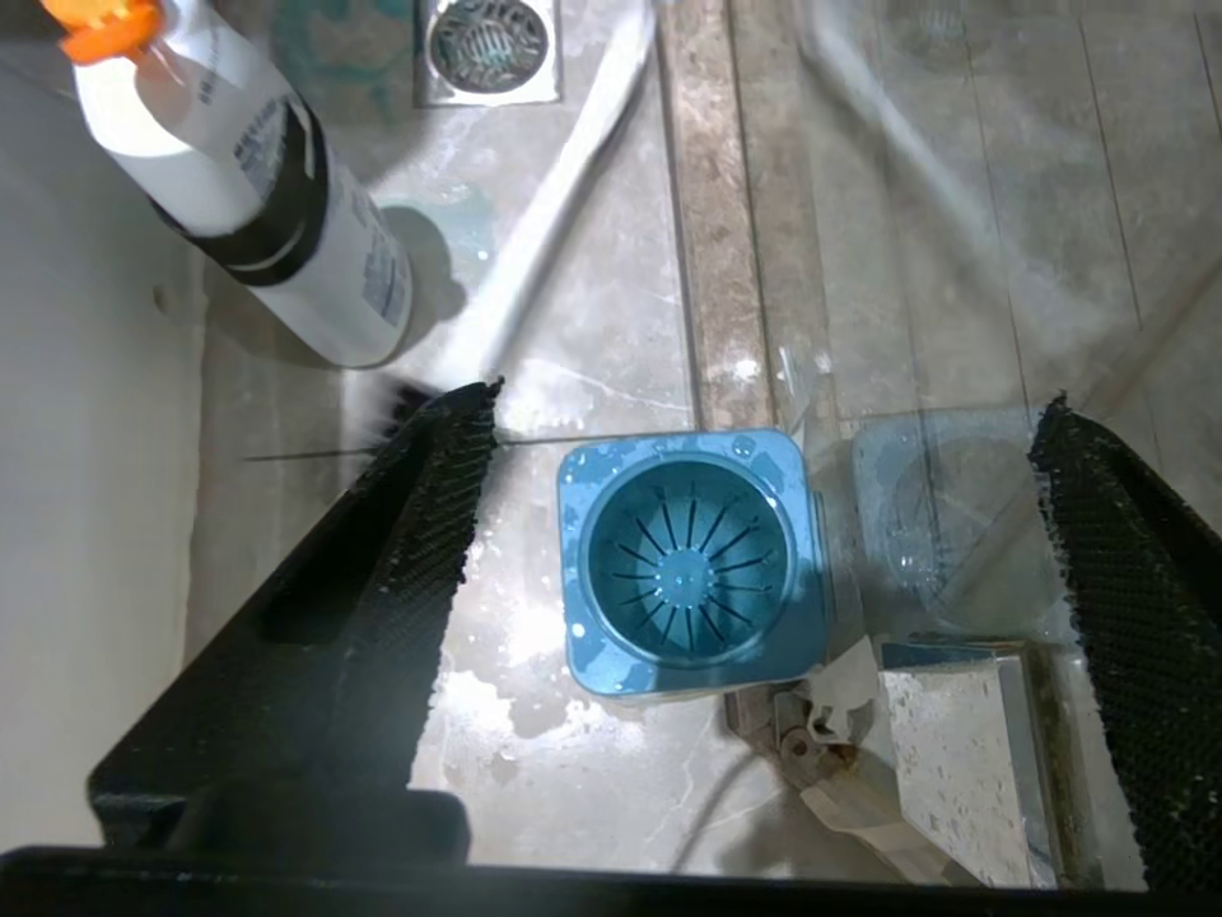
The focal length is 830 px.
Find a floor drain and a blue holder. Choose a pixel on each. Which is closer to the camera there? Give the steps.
Floor drain: at (486, 49), depth ≈ 56.3 cm
Blue holder: at (696, 615), depth ≈ 33.7 cm
Depths: 33.7 < 56.3
Answer: blue holder
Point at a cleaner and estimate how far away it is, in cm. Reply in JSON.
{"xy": [204, 125], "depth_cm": 30.6}
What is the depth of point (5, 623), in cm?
34.7
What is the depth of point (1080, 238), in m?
0.524
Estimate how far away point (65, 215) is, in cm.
40.2
